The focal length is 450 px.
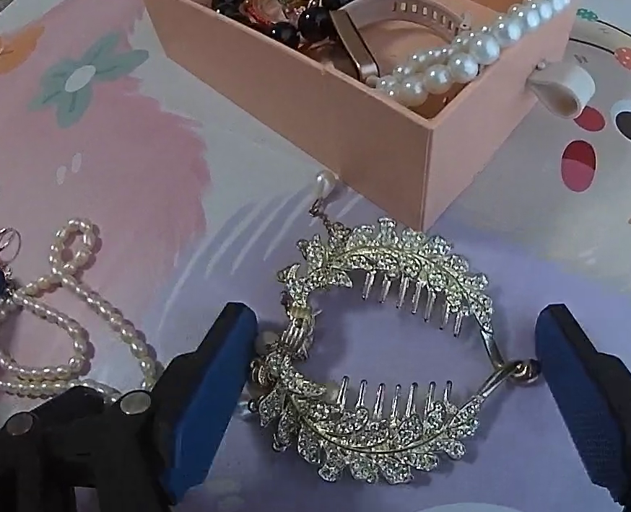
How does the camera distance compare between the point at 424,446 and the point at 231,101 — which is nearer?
the point at 424,446

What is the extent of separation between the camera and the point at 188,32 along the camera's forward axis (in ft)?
0.527

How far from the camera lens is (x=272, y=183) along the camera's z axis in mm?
156

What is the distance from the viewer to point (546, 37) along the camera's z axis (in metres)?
0.119

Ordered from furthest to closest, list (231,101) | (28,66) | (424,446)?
1. (28,66)
2. (231,101)
3. (424,446)

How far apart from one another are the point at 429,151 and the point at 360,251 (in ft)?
0.120

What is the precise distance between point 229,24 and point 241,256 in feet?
0.249

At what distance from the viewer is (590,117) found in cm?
15.0

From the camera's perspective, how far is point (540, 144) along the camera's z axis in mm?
147

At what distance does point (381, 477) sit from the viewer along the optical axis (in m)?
0.107

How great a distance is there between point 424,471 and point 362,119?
9.5 centimetres

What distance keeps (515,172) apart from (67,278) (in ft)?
0.549

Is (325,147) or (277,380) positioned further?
(325,147)

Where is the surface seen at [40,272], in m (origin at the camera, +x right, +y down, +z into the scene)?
(-0.112, 0.010, 0.155)

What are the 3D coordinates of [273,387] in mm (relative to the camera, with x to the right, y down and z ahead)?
(-12, 36, 118)

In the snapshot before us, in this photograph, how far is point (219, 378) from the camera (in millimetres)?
97

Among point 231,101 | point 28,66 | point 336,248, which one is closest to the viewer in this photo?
point 336,248

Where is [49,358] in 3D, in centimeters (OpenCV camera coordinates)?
(-9.7, 3.9, 13.7)

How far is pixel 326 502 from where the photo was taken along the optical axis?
10.7 centimetres

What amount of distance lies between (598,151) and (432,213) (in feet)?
0.255

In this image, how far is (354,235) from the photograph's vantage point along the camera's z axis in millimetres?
127

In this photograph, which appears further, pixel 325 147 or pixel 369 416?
pixel 325 147

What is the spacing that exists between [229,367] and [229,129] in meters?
0.103
